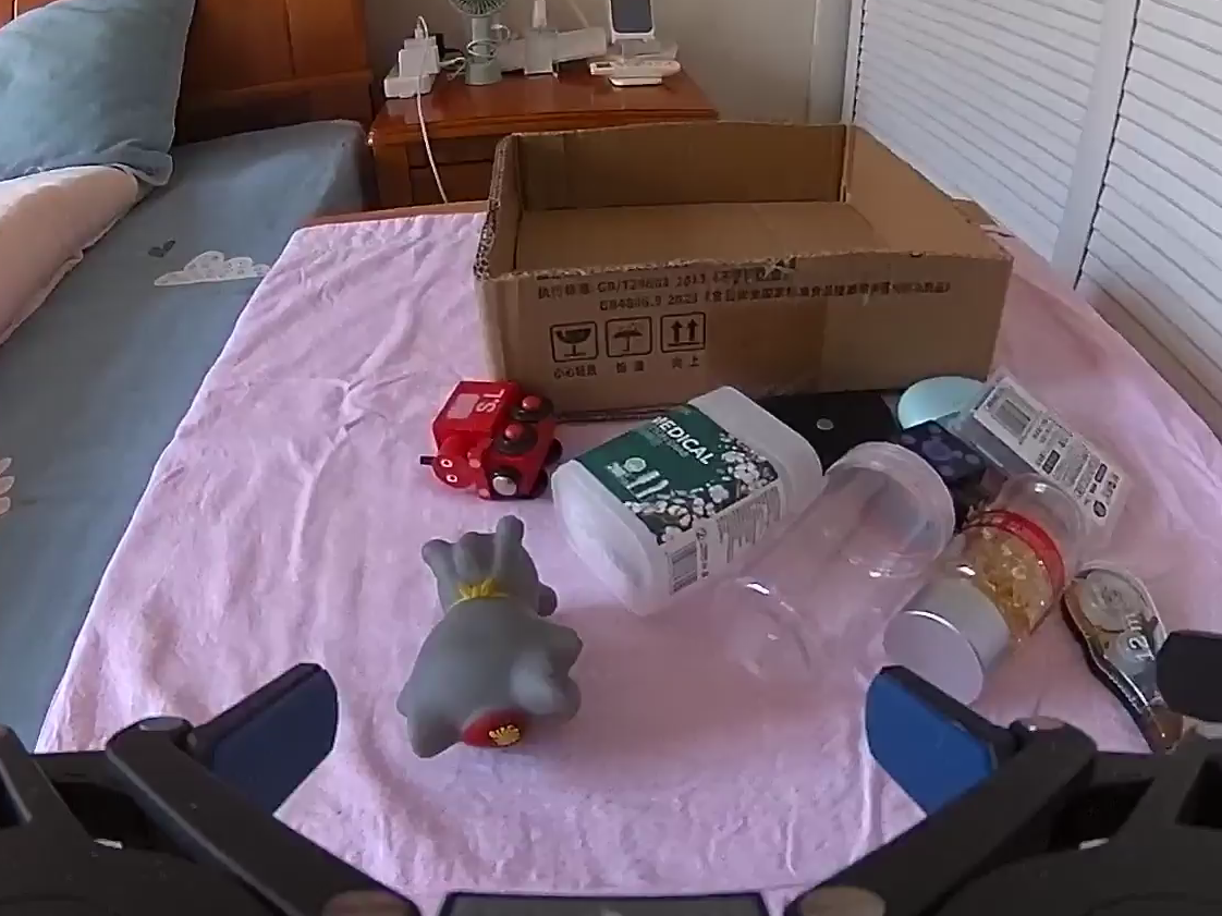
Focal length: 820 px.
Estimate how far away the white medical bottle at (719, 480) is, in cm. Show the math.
Physical size ≈ 9.5 cm
Opposite edges: (576, 553), (804, 438)
Apparent size = √((804 − 576)² + (553 − 438)²) = 255 px
Depth = focal length × physical size ÷ apparent size = 820 × 9.5 ÷ 255 = 30.5 cm
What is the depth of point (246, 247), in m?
0.771
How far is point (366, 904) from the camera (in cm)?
6.1
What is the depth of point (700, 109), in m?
1.019
